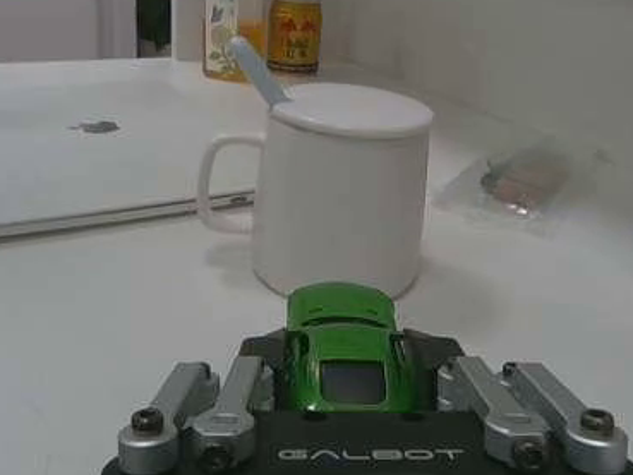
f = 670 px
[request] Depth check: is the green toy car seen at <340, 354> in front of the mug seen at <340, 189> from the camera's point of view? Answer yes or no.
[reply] Yes.
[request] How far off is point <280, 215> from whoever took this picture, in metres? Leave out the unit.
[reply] 0.333
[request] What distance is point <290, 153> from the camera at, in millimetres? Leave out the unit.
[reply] 319
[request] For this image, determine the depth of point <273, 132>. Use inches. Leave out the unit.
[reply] 12.8
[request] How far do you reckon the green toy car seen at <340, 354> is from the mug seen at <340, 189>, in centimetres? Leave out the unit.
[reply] 13.9
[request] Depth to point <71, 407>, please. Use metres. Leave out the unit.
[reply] 0.261
